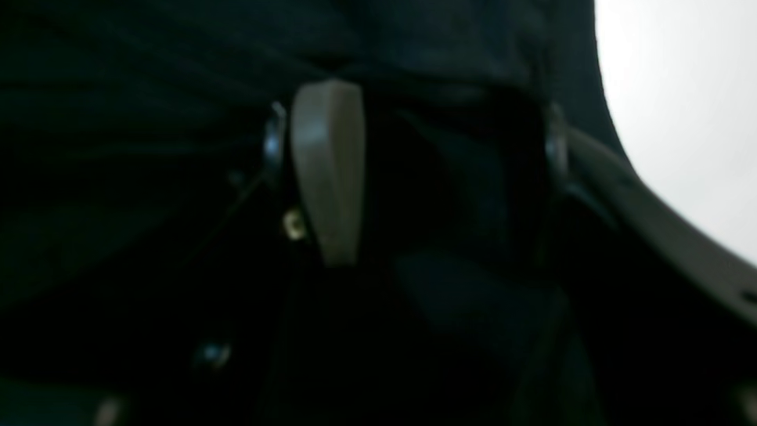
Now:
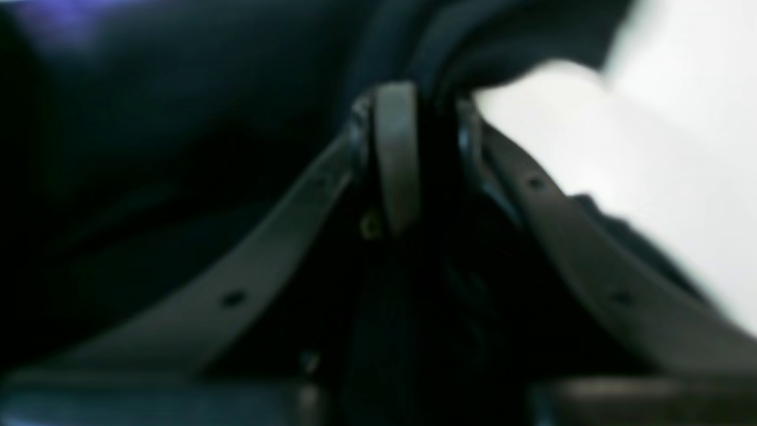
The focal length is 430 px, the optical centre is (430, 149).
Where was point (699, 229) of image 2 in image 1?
out of view
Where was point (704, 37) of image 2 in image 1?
out of view
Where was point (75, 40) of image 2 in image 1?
out of view
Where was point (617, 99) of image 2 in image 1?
out of view
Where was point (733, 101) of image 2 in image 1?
out of view
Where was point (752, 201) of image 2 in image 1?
out of view
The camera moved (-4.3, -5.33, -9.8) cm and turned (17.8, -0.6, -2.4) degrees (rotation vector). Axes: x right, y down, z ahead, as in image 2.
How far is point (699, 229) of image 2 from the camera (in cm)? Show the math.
In image 1: out of view, so can't triangulate
Depth by eye ~ 23.8 cm
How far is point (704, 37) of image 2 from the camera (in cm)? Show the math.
In image 1: out of view, so can't triangulate
Depth by eye ~ 26.6 cm
